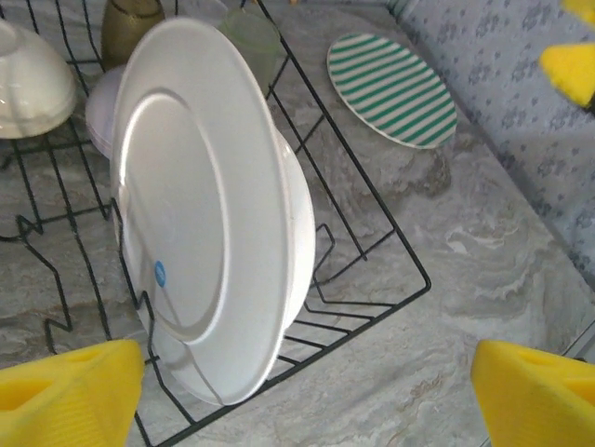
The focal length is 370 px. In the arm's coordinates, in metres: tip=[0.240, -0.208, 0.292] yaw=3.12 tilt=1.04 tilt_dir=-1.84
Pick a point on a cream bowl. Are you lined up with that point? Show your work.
Cream bowl: at (38, 88)
Spot straight below the gripper: (184, 419)
Gap right in the picture ≈ -0.177 m
Gap up in the picture ≈ 0.252 m
Picture right, in the arm's axes = (cos(yaw), sin(yaw)) = (cos(3.12), sin(3.12)) = (-1.000, 0.022)
Picture up, in the arm's axes = (-sin(yaw), cos(yaw)) = (-0.022, -1.000)
Move = gap right × picture right + gap up × picture up = -0.177 × (-1.000, 0.022) + 0.252 × (-0.022, -1.000) = (0.171, -0.256) m
Target = tip + move = (0.240, -0.208) + (0.171, -0.256) = (0.411, -0.464) m
Distance to move = √(0.171² + (-0.256)²) = 0.308 m
Lined up (within 0.02 m)? 0.308 ≥ 0.02, so no
